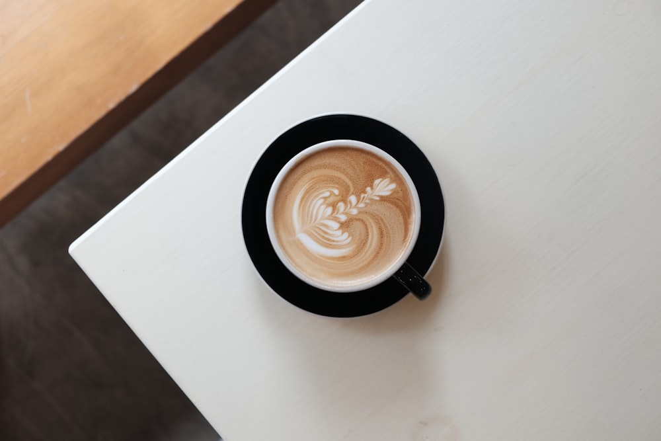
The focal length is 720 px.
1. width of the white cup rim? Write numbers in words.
four inches
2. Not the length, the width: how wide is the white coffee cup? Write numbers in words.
four inches
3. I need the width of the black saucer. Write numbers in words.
six inches
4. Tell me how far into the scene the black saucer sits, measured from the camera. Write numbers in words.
twenty inches
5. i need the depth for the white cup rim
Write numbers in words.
nineteen inches
